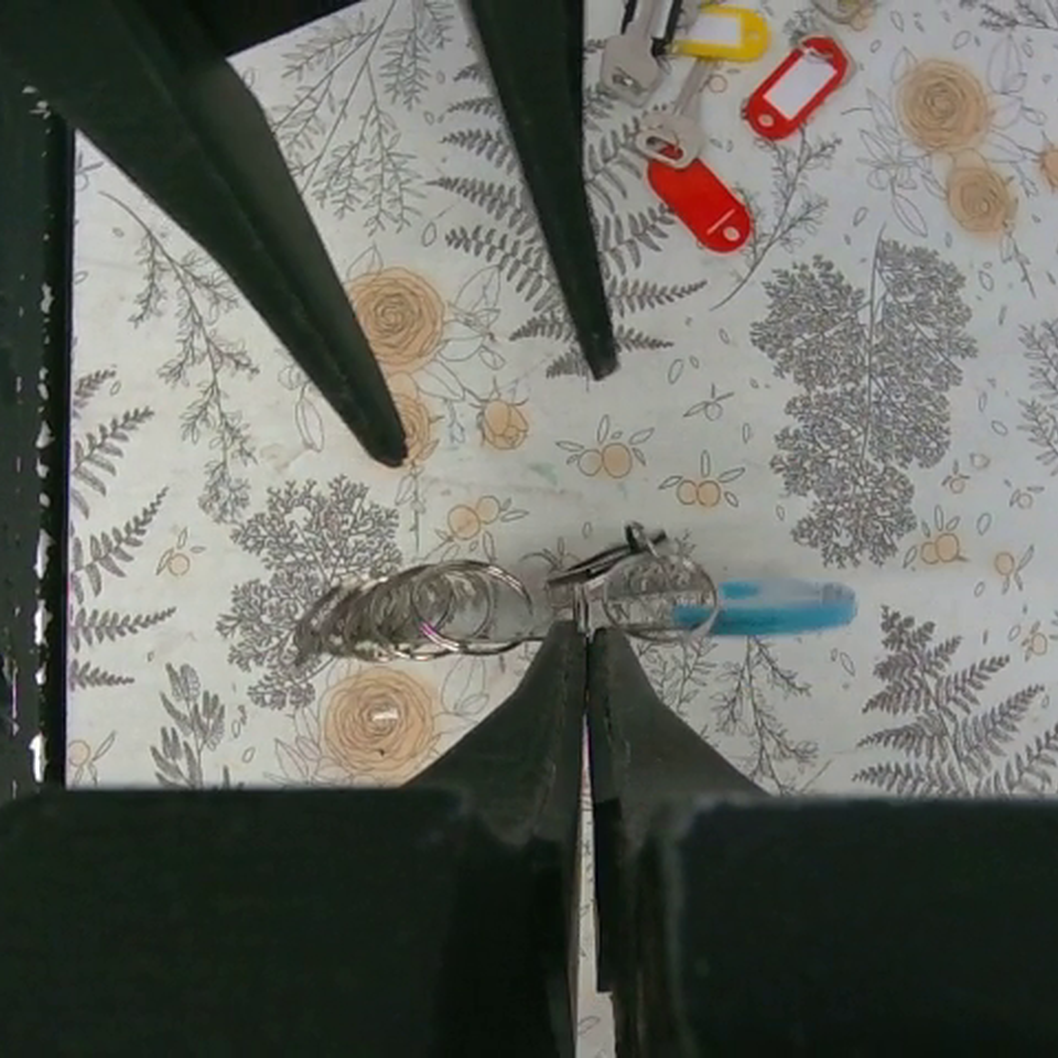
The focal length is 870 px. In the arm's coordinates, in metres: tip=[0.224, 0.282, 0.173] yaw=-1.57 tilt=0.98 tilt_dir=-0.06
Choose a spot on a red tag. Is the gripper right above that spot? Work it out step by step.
Red tag: at (814, 71)
Spot straight below the gripper: (551, 635)
Error right in the picture ≈ 0.102 m
Error up in the picture ≈ 0.222 m
Picture right, in the arm's axes = (cos(yaw), sin(yaw)) = (cos(-1.57), sin(-1.57)) = (0.001, -1.000)
Picture up, in the arm's axes = (-sin(yaw), cos(yaw)) = (1.000, 0.001)
Move = error right * picture right + error up * picture up = 0.102 * (0.001, -1.000) + 0.222 * (1.000, 0.001) = (0.222, -0.102) m
Goal = tip + move = (0.224, 0.282) + (0.222, -0.102) = (0.446, 0.180) m
Length of the move = sqrt(0.222^2 + (-0.102)^2) = 0.244 m
Lined up (within 0.02 m)? 0.244 >= 0.02, so no
